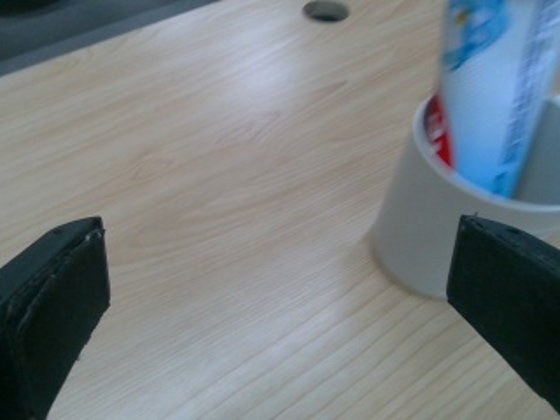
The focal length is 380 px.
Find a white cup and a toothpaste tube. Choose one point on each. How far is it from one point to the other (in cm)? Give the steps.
White cup: pixel (427, 200), depth ~ 16.6 cm
Toothpaste tube: pixel (504, 35), depth ~ 14.5 cm
Offset in the image plane ~ 6.6 cm
Depth offset = 16.6 - 14.5 = 2.1 cm
Straight-line distance = sqrt(offset in the image plane**2 + depth offset**2) = sqrt(6.6**2 + 2.1**2) = 6.9 cm
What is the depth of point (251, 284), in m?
0.23
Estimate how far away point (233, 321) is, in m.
0.22
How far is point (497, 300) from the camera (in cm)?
7.9
